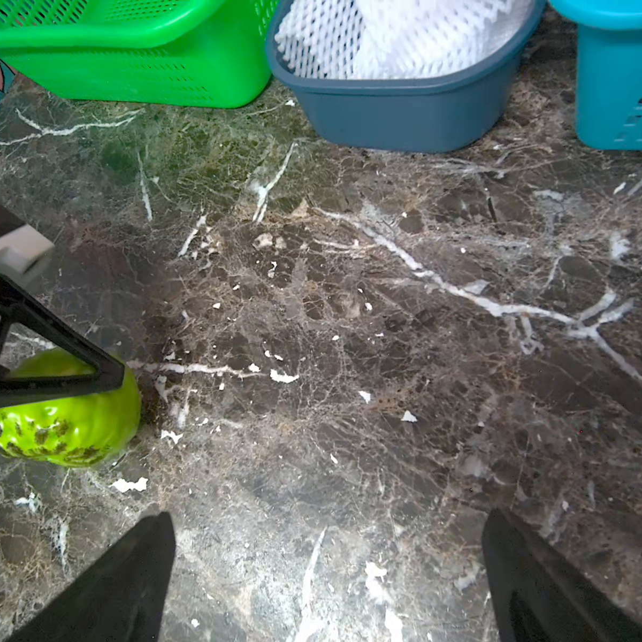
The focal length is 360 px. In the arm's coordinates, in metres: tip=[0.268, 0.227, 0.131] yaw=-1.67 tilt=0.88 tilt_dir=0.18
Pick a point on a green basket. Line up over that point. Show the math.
Green basket: pixel (196, 32)
Where the gripper would land: (390, 506)
Error right in the image ≈ -0.100 m
Error up in the image ≈ 0.273 m
Image right, in the arm's axes = (cos(yaw), sin(yaw)) = (cos(-1.67), sin(-1.67)) = (-0.099, -0.995)
Image up, in the arm's axes = (-sin(yaw), cos(yaw)) = (0.995, -0.099)
Move = error right × image right + error up × image up = -0.100 × (-0.099, -0.995) + 0.273 × (0.995, -0.099) = (0.282, 0.072) m
New position = tip + move = (0.268, 0.227) + (0.282, 0.072) = (0.550, 0.299) m
Distance to move = √(0.282² + 0.072²) = 0.291 m
Lined up before the move (within 0.02 m)? 0.291 ≥ 0.02, so no
